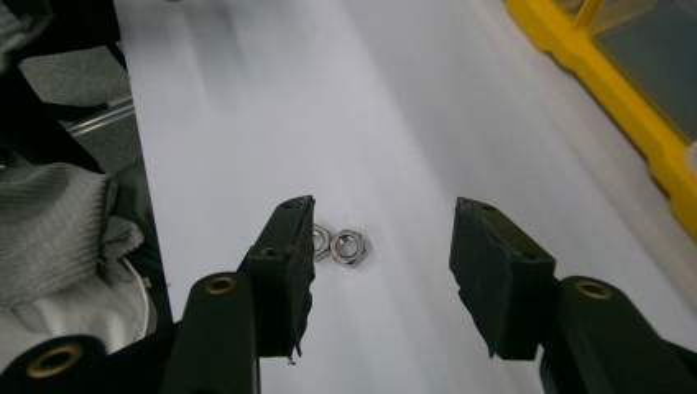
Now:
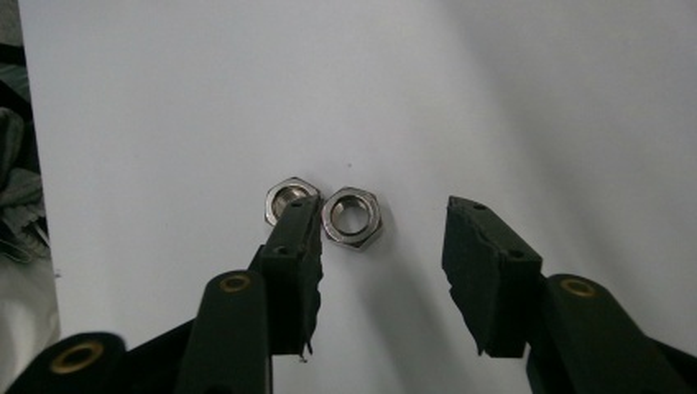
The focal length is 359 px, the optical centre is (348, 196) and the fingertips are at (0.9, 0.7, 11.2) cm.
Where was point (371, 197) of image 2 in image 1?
[359, 236]
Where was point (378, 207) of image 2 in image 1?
[363, 241]
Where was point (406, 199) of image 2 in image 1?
[381, 236]
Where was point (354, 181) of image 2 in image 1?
[349, 226]
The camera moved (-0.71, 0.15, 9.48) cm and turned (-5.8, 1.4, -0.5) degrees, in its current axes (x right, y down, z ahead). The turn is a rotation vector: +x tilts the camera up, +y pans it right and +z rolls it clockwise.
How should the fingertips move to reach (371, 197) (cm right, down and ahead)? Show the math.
Match in image 1: (359, 236)
Lens distortion: small
Corrected for the turn = (359, 236) rotated by (5.8, -1.4, 0.5) degrees = (350, 200)
Shift in x = 350 - 371 = -21 px
Pixels from centre = 350 - 348 = 2 px
Depth = (focal length · move right - pixels from centre · move ahead) / shift = (359 · (-0.71) - 2 · 9.48) / (-21) = (-254.89 - 18.96) / (-21) = -273.85 / (-21) = 13.0 cm
Right of the camera = (x - centre x) · depth / focal length = (371 - 348) · 13.0 / 359 = 0.8 cm
Down from the camera = (y - centre y) · depth / focal length = (197 - 196) · 13.0 / 359 = 0.0 cm
From the fingertips = (right, down, depth) - fingertips = (0.8, 0.0, 13.0) - (0.9, 0.7, 11.2) = (-0.1, -0.7, 1.8) cm
Would the fingertips close on that exact spot? no
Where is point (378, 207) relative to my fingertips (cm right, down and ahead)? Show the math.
Match in image 1: (363, 241)
Lens distortion: small
Corrected for the turn = (363, 241) rotated by (5.8, -1.4, 0.5) degrees = (354, 204)
Shift in x = 354 - 378 = -24 px
Pixels from centre = 354 - 348 = 6 px
Depth = (focal length · move right - pixels from centre · move ahead) / shift = (359 · (-0.71) - 6 · 9.48) / (-24) = (-254.89 - 56.88) / (-24) = -311.77 / (-24) = 13.0 cm
Right of the camera = (x - centre x) · depth / focal length = (378 - 348) · 13.0 / 359 = 1.1 cm
Down from the camera = (y - centre y) · depth / focal length = (207 - 196) · 13.0 / 359 = 0.4 cm
From the fingertips = (right, down, depth) - fingertips = (1.1, 0.4, 13.0) - (0.9, 0.7, 11.2) = (0.2, -0.3, 1.8) cm
Would the fingertips close on that exact spot? no
